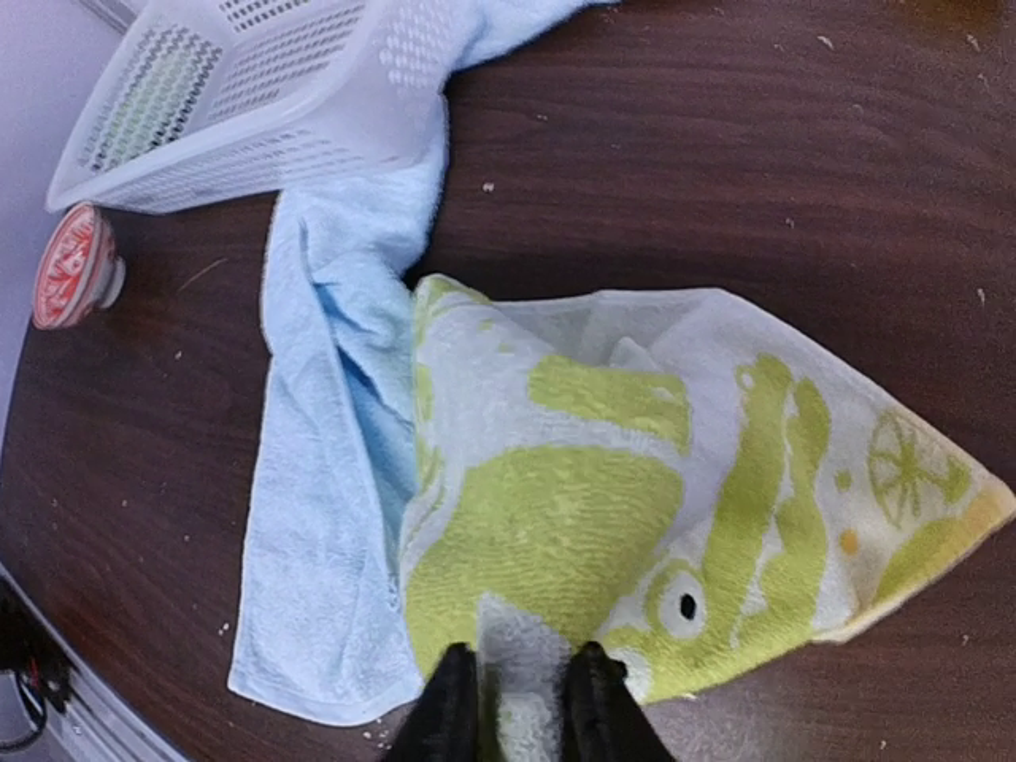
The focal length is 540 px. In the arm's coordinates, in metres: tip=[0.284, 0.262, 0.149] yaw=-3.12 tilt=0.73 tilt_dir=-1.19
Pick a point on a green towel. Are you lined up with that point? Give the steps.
Green towel: at (637, 477)
Going straight down, the gripper lands at: (524, 665)
Error right in the image: about 0.022 m
Error up in the image: about 0.037 m
Image right, in the arm's axes = (cos(yaw), sin(yaw)) = (cos(-3.12), sin(-3.12)) = (-1.000, -0.022)
Image up, in the arm's axes = (-sin(yaw), cos(yaw)) = (0.022, -1.000)
Move = error right * image right + error up * image up = 0.022 * (-1.000, -0.022) + 0.037 * (0.022, -1.000) = (-0.021, -0.037) m
New position = tip + move = (0.284, 0.262) + (-0.021, -0.037) = (0.263, 0.225) m
Distance to move = sqrt((-0.021)^2 + (-0.037)^2) = 0.043 m
Lined up (within 0.02 m)? 0.043 >= 0.02, so no
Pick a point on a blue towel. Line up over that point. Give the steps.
Blue towel: at (326, 524)
Going straight down, the gripper lands at: (524, 665)
Error right in the image: about -0.152 m
Error up in the image: about 0.024 m
Image right, in the arm's axes = (cos(yaw), sin(yaw)) = (cos(-3.12), sin(-3.12)) = (-1.000, -0.022)
Image up, in the arm's axes = (-sin(yaw), cos(yaw)) = (0.022, -1.000)
Move = error right * image right + error up * image up = -0.152 * (-1.000, -0.022) + 0.024 * (0.022, -1.000) = (0.153, -0.021) m
New position = tip + move = (0.284, 0.262) + (0.153, -0.021) = (0.437, 0.241) m
Distance to move = sqrt(0.153^2 + (-0.021)^2) = 0.154 m
Lined up before the move (within 0.02 m)? 0.154 >= 0.02, so no
